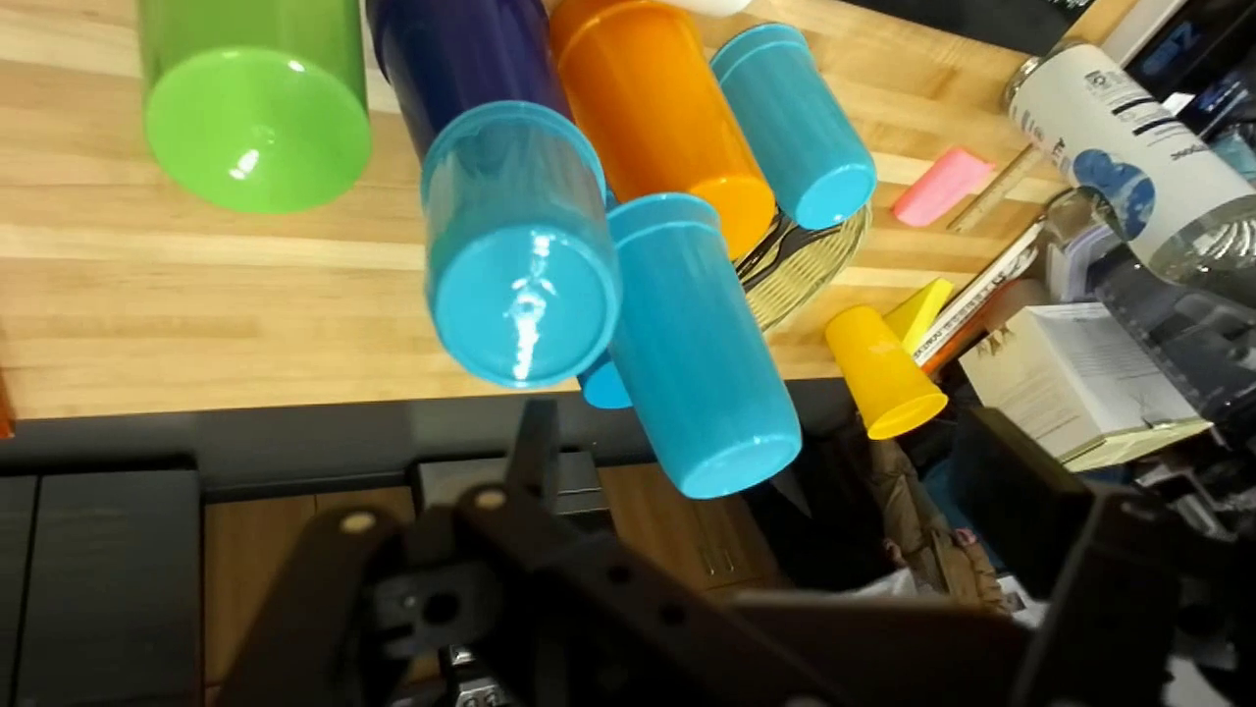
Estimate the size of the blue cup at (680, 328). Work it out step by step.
Actual size ≈ 12.7 cm
Edges: (630, 202), (745, 489)
Apparent size = √((745 - 630)² + (489 - 202)²) = 309 px
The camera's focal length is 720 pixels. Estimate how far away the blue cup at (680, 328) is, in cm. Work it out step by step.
Depth = focal length · actual size / apparent size = 720 · 12.7 / 309 = 29.6 cm
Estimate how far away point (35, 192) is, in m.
0.373
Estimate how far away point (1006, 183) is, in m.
0.663
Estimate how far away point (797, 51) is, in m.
0.440
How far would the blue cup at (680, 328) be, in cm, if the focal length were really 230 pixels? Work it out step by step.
Depth = focal length · actual size / apparent size = 230 · 12.7 / 309 = 9.5 cm
